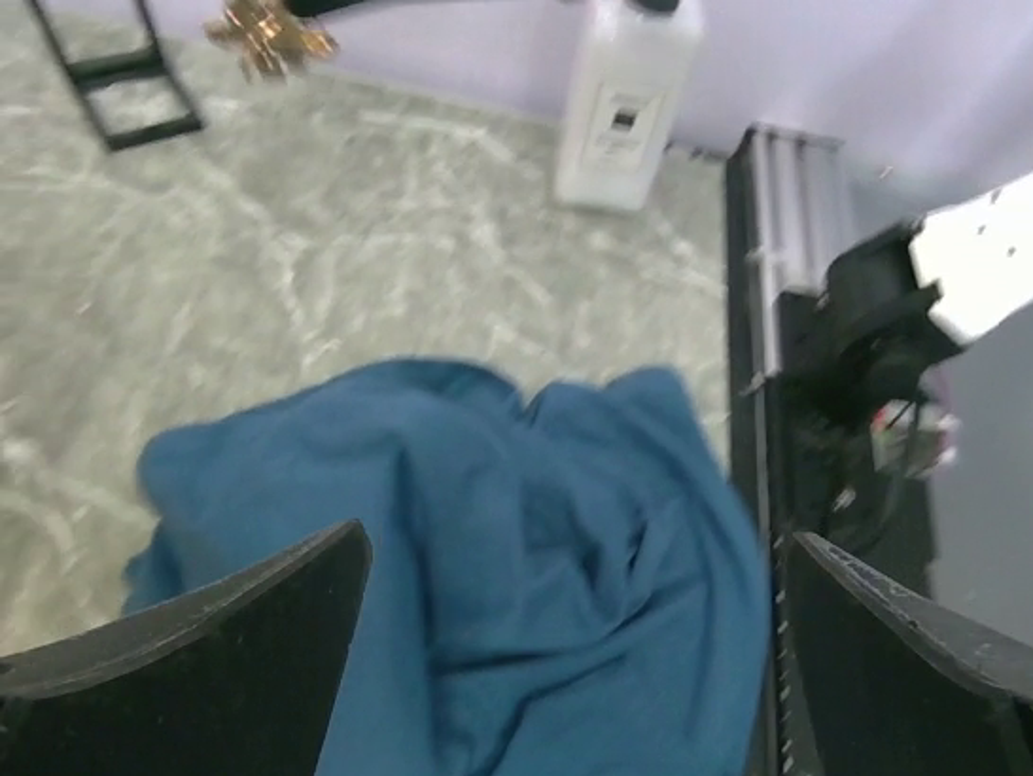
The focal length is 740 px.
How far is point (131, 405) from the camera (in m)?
0.445
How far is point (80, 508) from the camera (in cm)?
41.3
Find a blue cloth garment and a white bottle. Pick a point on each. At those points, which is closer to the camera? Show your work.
Blue cloth garment: pixel (536, 746), depth ≈ 39.6 cm
White bottle: pixel (640, 46), depth ≈ 46.9 cm
Depths: 39.6 < 46.9
Closer to the camera: blue cloth garment
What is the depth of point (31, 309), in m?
0.457
